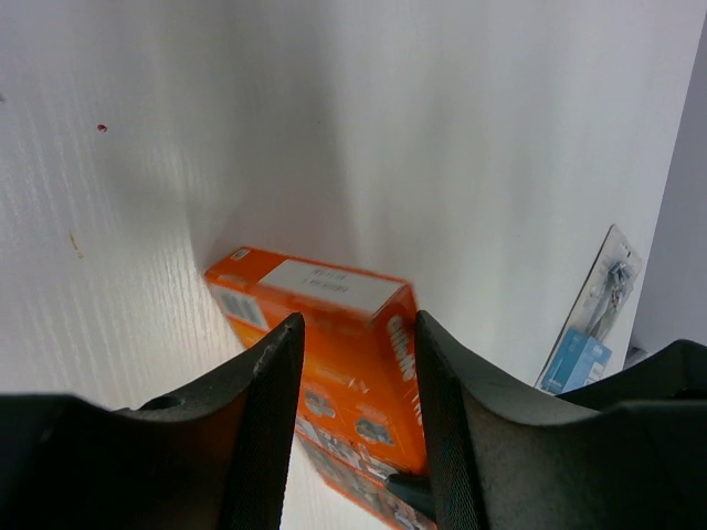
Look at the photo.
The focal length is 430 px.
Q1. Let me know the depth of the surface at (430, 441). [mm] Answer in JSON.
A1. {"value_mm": 113}

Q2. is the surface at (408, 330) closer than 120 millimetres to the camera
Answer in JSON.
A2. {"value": false}

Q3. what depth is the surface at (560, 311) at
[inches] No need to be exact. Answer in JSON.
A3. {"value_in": 17}

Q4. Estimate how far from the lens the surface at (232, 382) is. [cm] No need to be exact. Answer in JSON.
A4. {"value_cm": 9}

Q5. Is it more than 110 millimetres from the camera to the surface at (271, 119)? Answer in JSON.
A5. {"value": true}

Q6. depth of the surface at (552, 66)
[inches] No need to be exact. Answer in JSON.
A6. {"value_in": 12}

